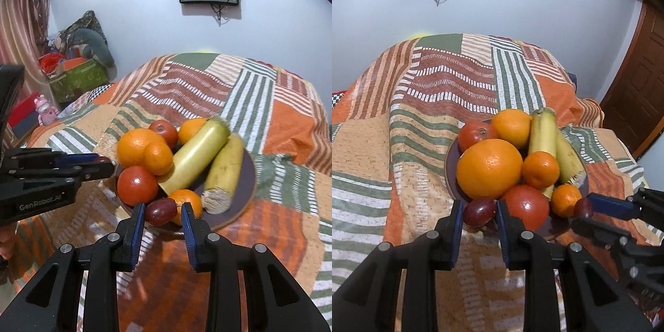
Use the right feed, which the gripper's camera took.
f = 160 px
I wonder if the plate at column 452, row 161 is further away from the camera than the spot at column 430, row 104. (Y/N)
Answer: N
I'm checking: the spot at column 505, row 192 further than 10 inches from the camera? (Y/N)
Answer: N
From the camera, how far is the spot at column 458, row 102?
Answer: 0.240 meters
